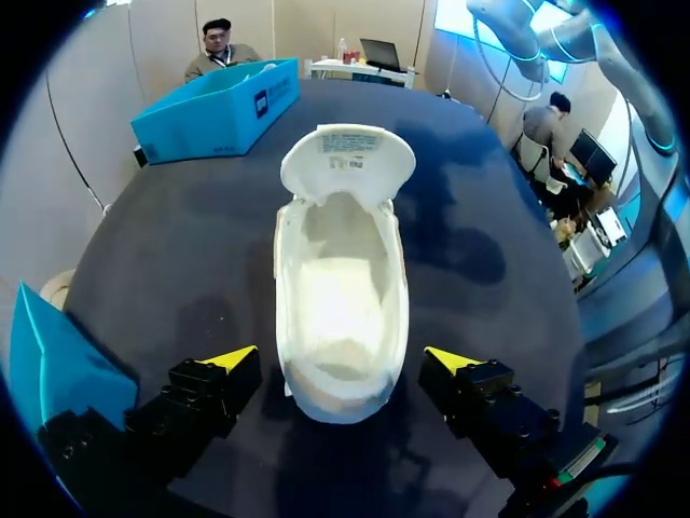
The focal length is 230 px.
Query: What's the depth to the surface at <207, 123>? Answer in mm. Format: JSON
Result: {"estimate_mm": 300}
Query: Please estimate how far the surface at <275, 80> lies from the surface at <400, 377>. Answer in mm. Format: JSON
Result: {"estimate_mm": 592}
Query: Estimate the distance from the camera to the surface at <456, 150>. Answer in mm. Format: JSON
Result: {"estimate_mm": 426}
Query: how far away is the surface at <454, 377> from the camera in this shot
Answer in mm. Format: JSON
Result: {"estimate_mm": 71}
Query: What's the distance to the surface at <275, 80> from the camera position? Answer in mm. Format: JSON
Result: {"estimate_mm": 375}
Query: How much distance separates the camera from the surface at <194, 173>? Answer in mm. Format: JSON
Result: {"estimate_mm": 344}
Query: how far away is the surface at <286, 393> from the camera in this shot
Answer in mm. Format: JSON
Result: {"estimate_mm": 181}
